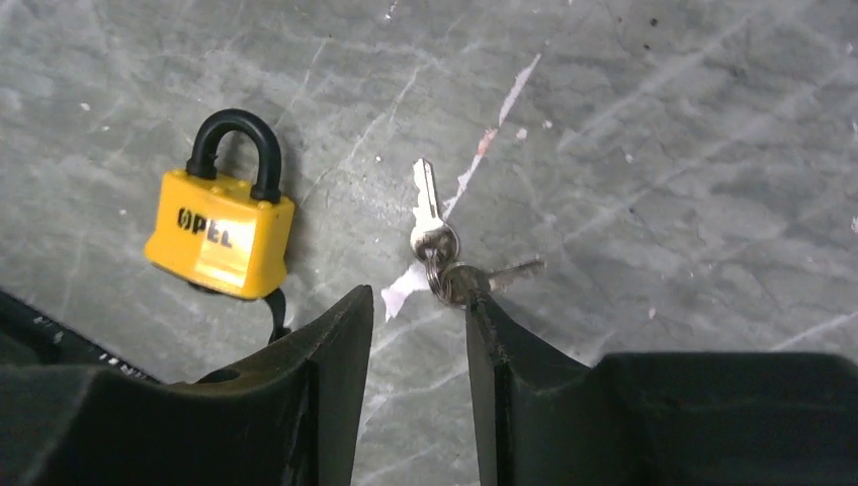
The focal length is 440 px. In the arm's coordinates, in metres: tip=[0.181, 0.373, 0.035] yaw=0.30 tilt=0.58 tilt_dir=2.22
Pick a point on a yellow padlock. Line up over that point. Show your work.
Yellow padlock: pixel (219, 240)
Spot straight below the gripper: (435, 270)
Offset right in the image ≈ -0.071 m
Offset up in the image ≈ 0.017 m
Image right, in the arm's axes = (cos(yaw), sin(yaw)) = (cos(0.30), sin(0.30)) = (0.955, 0.296)
Image up, in the arm's axes = (-sin(yaw), cos(yaw)) = (-0.296, 0.955)
Move = offset right × image right + offset up × image up = -0.071 × (0.955, 0.296) + 0.017 × (-0.296, 0.955) = (-0.073, -0.005) m
New position = tip + move = (0.181, 0.373) + (-0.073, -0.005) = (0.108, 0.368) m
Distance to move = √((-0.073)² + (-0.005)²) = 0.073 m
Lined up before the move (within 0.02 m)? 0.073 ≥ 0.02, so no
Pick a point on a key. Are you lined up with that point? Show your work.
Key: pixel (462, 278)
Spot straight below the gripper: (435, 270)
Offset right in the image ≈ 0.011 m
Offset up in the image ≈ -0.002 m
Image right, in the arm's axes = (cos(yaw), sin(yaw)) = (cos(0.30), sin(0.30)) = (0.955, 0.296)
Image up, in the arm's axes = (-sin(yaw), cos(yaw)) = (-0.296, 0.955)
Move = offset right × image right + offset up × image up = 0.011 × (0.955, 0.296) + (-0.002) × (-0.296, 0.955) = (0.011, 0.001) m
New position = tip + move = (0.181, 0.373) + (0.011, 0.001) = (0.192, 0.374) m
Distance to move = √(0.011² + 0.001²) = 0.011 m
Lined up (within 0.02 m)? 0.011 < 0.02, so yes
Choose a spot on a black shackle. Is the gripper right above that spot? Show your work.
Black shackle: pixel (231, 120)
Spot straight below the gripper: (435, 270)
Offset right in the image ≈ -0.069 m
Offset up in the image ≈ 0.057 m
Image right, in the arm's axes = (cos(yaw), sin(yaw)) = (cos(0.30), sin(0.30)) = (0.955, 0.296)
Image up, in the arm's axes = (-sin(yaw), cos(yaw)) = (-0.296, 0.955)
Move = offset right × image right + offset up × image up = -0.069 × (0.955, 0.296) + 0.057 × (-0.296, 0.955) = (-0.083, 0.034) m
New position = tip + move = (0.181, 0.373) + (-0.083, 0.034) = (0.098, 0.407) m
Distance to move = √((-0.083)² + 0.034²) = 0.090 m
Lined up (within 0.02 m)? 0.090 ≥ 0.02, so no
